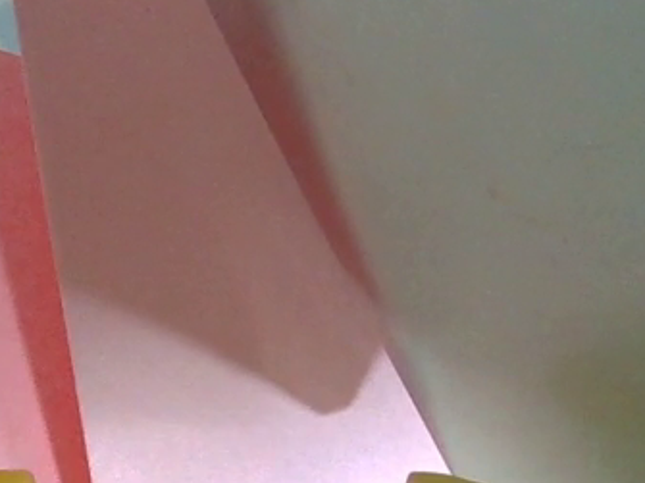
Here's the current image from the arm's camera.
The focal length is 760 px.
Less than 3 inches from the camera: is that where the spot at (362, 472) is? Answer in JSON.
Answer: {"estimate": false}
How far does the spot at (403, 222) lie from the point of view of this shot? [inches] Answer in JSON.
Answer: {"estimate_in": 3.5}
How far back from the lens is the spot at (249, 410)? [inches] Answer in JSON.
Answer: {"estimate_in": 3.8}
